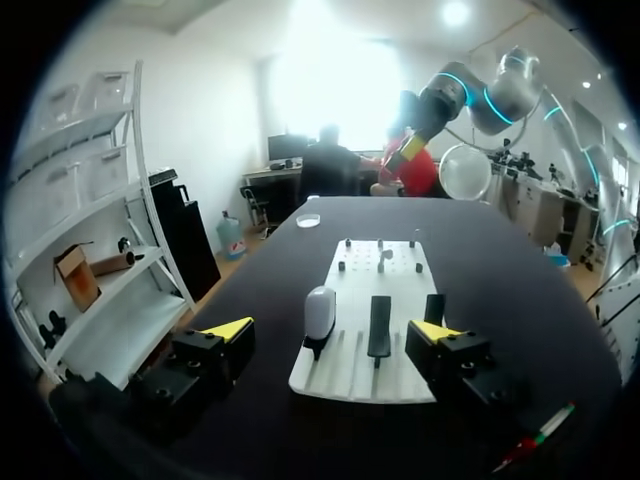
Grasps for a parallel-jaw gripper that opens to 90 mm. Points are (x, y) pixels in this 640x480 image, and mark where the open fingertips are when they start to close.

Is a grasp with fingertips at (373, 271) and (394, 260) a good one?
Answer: Yes

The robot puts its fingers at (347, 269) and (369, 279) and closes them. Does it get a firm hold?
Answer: No

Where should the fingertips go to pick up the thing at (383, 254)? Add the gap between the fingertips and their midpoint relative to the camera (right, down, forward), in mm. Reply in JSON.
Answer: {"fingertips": [[375, 259], [394, 273]], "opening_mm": 49, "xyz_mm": [83, 32, 309]}

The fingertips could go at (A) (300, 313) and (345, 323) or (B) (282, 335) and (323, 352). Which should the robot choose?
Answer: A

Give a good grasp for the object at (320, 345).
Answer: [[297, 320], [342, 326]]

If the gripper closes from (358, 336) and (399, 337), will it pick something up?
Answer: Yes

